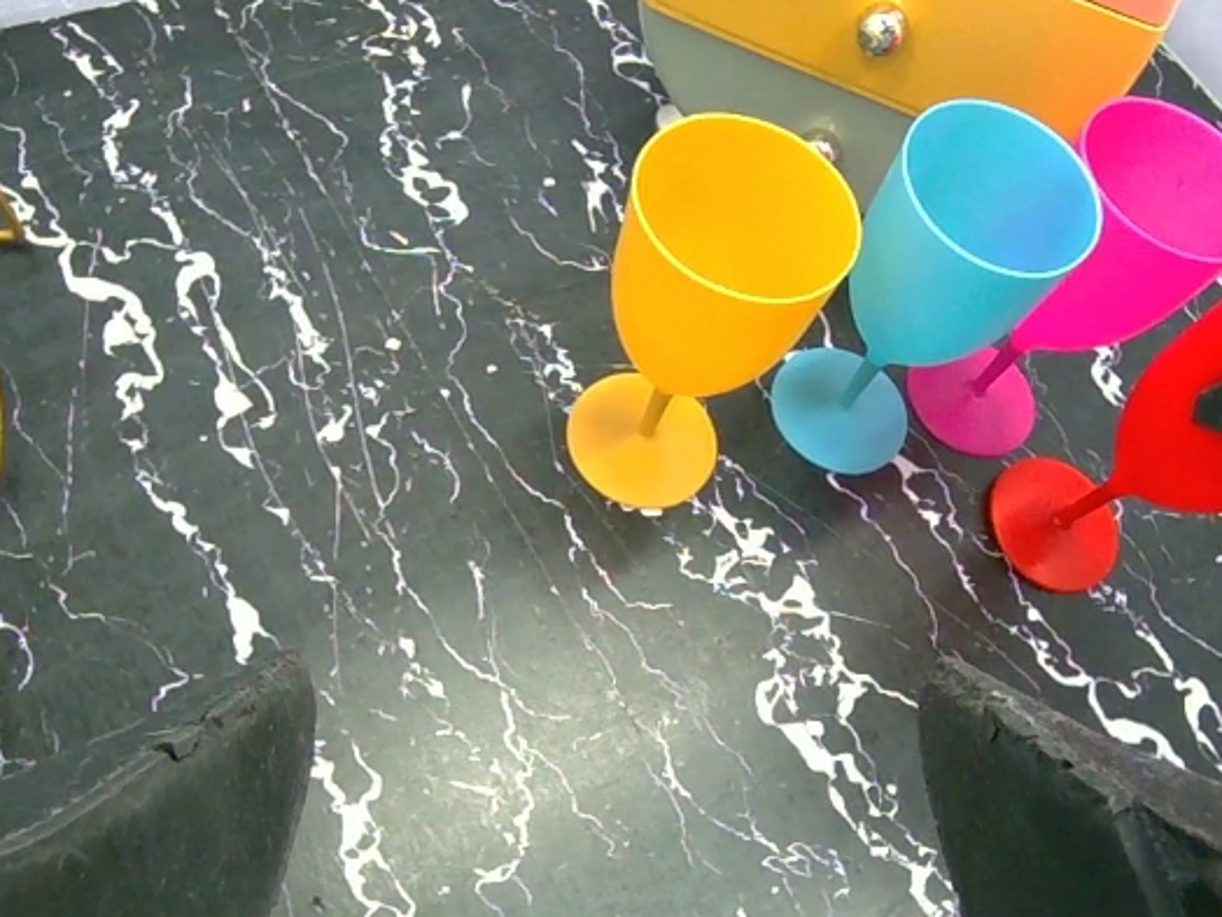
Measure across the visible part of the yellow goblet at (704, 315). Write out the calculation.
Physical size ≈ 7.0 cm
Opposite edges: (611, 291), (796, 339)
Size in pixels = sqrt((796 - 611)^2 + (339 - 291)^2) = 191 px
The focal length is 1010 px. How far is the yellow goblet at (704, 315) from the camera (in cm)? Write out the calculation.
Depth = focal length * physical size / size in pixels = 1010 * 7.0 / 191 = 37.0 cm
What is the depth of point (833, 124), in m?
0.506
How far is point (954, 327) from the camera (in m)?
0.397
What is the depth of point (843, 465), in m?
0.512
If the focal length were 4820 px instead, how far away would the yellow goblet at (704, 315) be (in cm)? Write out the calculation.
Depth = focal length * physical size / size in pixels = 4820 * 7.0 / 191 = 176.6 cm
